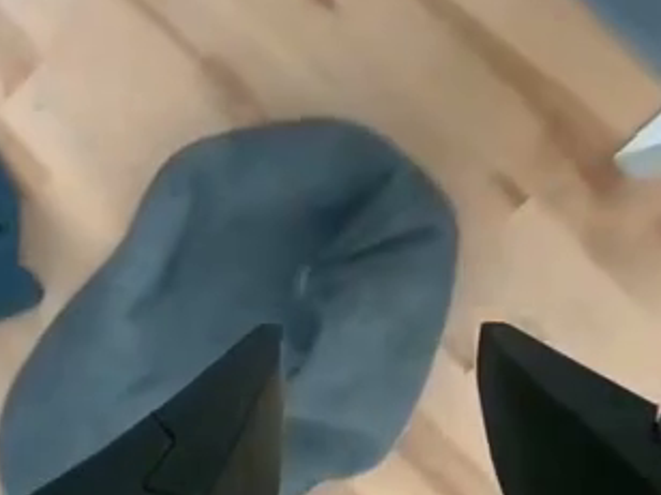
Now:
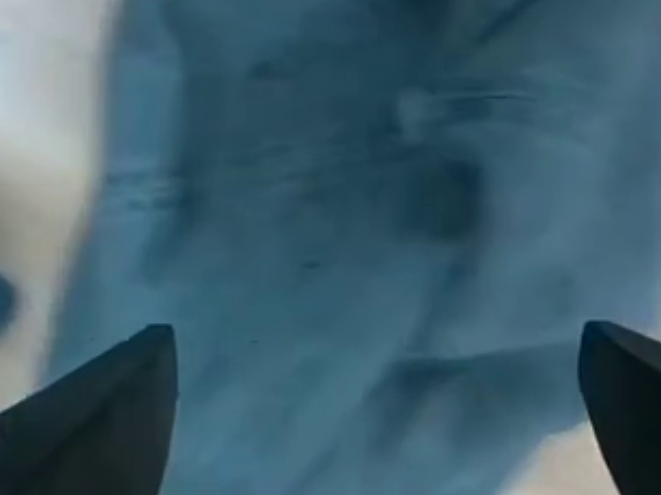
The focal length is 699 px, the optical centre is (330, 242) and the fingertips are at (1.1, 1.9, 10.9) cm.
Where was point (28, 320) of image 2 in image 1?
[41, 312]
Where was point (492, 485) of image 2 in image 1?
out of view
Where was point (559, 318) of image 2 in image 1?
[336, 413]
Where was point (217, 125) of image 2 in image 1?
[199, 245]
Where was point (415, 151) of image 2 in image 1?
[295, 301]
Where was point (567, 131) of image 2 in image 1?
[368, 323]
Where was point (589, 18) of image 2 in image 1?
[395, 274]
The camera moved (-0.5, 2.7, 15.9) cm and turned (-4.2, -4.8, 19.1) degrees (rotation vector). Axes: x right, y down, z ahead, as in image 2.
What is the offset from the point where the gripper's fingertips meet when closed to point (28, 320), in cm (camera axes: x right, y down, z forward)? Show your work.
Same point in image 1: (41, 312)
Lens distortion: small
With the camera's turn undone = (41, 312) rotated by (4.2, 4.8, -19.1) degrees = (137, 338)
Shift in x = 137 - 28 = 109 px
Pixels from centre = 137 - 330 = -193 px
Depth = (focal length * move right - pixels from centre * move ahead) / shift = (699 * (-0.5) - (-193) * 15.9) / 109 = (-349.5 - (-3068.7)) / 109 = 2719.2 / 109 = 24.9 cm
Right of the camera = (x - centre x) * depth / focal length = (28 - 330) * 24.9 / 699 = -10.8 cm
Down from the camera = (y - centre y) * depth / focal length = (320 - 242) * 24.9 / 699 = 2.8 cm
Offset = (right, down, depth) - fingertips = (-10.8, 2.8, 24.9) - (1.1, 1.9, 10.9) = (-11.9, 0.9, 14.0) cm
If I closed now, would that point be between the fingertips? no
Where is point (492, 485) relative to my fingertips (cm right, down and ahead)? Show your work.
Same point in image 1: out of view, so can't triangulate
Depth ≈ 23.2 cm
Right of the camera = (x - centre x) * depth / focal length = (492 - 330) * 23.2 / 699 = 5.4 cm
Down from the camera = (y - centre y) * depth / focal length = (485 - 242) * 23.2 / 699 = 8.1 cm
Offset = (right, down, depth) - fingertips = (5.4, 8.1, 23.2) - (1.1, 1.9, 10.9) = (4.3, 6.2, 12.3) cm
If I closed now, would that point be between the fingertips? no
